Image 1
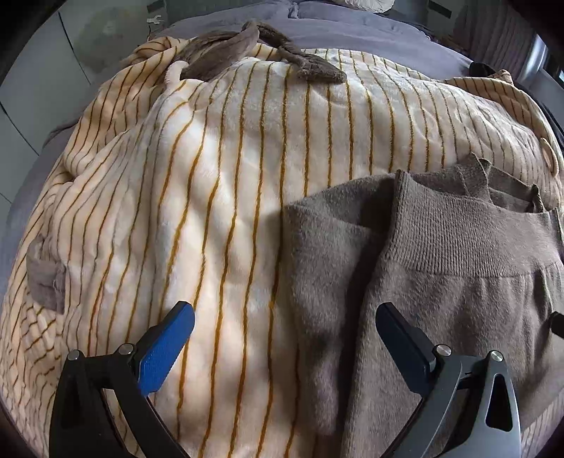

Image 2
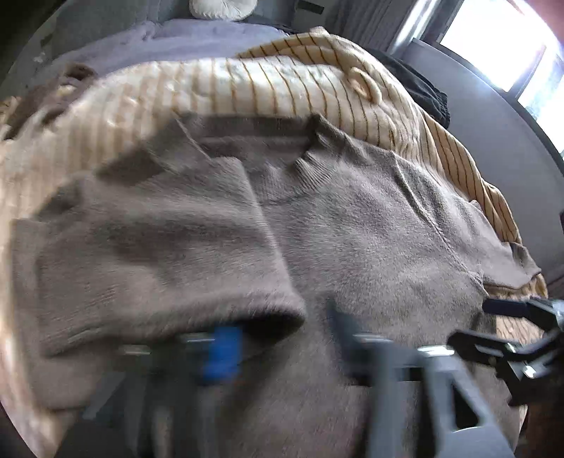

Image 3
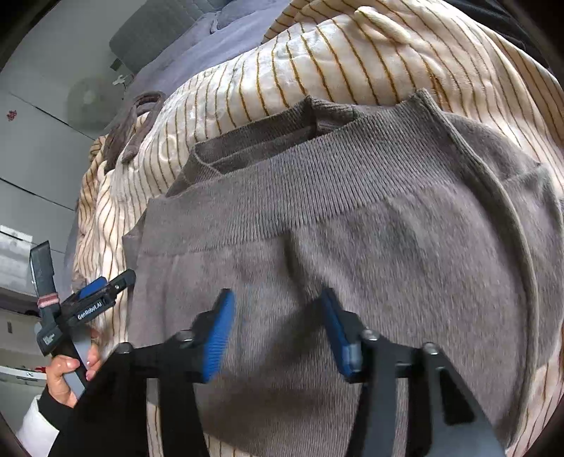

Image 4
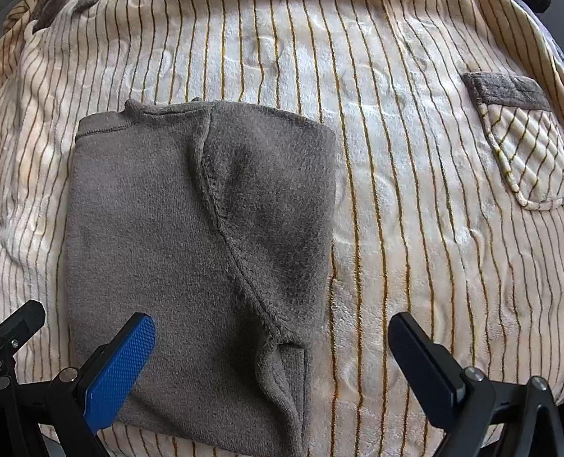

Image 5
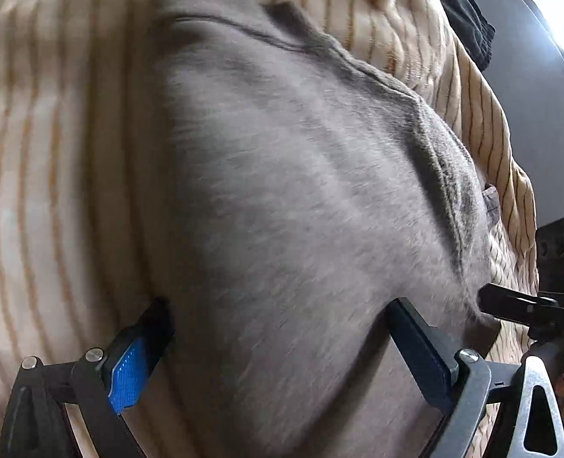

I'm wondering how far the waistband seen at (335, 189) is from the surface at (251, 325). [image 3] 10.6 cm.
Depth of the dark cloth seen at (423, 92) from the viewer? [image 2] 33.2 cm.
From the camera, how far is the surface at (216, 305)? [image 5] 8.5 cm.
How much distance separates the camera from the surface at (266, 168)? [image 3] 16.7 cm.
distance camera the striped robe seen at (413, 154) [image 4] 20.9 cm.
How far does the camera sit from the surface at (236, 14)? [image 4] 24.3 cm.
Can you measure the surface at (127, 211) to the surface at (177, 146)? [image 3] 15.1 cm.
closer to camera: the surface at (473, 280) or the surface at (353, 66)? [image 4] The surface at (473, 280).
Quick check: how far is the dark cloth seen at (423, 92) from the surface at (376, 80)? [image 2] 27.7 cm.
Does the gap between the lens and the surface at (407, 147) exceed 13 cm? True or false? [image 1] True.
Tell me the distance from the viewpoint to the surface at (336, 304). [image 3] 10.3 cm.
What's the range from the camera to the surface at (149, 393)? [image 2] 4.9 cm.
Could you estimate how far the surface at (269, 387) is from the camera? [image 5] 8.3 cm.
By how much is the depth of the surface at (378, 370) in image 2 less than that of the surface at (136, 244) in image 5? 4.2 cm.
